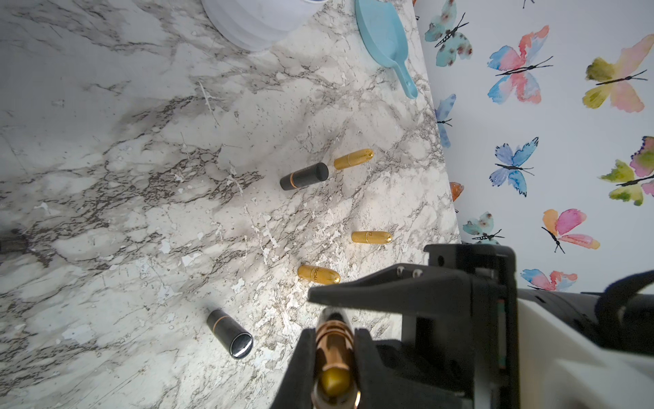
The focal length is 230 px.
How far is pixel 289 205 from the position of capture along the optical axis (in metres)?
0.315

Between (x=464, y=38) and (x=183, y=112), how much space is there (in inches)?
27.83

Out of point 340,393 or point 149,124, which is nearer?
point 340,393

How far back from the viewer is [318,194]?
1.145 ft

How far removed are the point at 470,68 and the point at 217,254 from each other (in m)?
0.739

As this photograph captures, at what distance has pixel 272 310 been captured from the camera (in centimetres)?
29.0

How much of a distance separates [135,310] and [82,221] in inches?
3.26

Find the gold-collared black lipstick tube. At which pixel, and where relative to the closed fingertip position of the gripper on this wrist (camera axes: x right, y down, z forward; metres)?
(333,351), offset (0.001, -0.004, -0.015)

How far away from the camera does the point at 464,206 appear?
2.423 feet

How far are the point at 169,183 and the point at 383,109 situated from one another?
15.92 inches

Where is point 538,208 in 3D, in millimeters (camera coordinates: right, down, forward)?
(554, -1, 610)

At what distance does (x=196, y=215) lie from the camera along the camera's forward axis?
0.791 feet

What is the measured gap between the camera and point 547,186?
0.583 m

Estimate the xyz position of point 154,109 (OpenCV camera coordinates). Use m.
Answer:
(-0.171, -0.090, 0.223)

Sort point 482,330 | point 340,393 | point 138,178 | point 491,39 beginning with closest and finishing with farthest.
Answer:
point 340,393 < point 482,330 < point 138,178 < point 491,39

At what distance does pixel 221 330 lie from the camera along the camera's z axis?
20.7cm

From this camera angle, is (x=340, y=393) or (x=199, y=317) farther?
(x=199, y=317)

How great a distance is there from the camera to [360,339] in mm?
81
